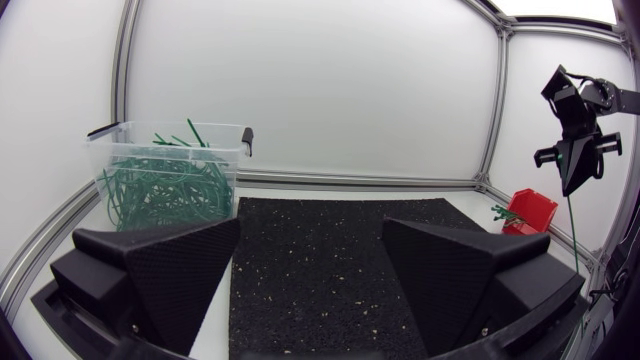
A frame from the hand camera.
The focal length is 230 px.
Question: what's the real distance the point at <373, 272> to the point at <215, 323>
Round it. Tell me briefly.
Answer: Just about 0.24 meters.

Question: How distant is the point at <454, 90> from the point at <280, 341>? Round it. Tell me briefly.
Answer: Around 0.86 meters.

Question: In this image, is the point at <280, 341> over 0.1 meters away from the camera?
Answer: Yes.

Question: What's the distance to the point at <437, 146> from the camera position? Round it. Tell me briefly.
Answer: Somewhere near 0.73 meters.

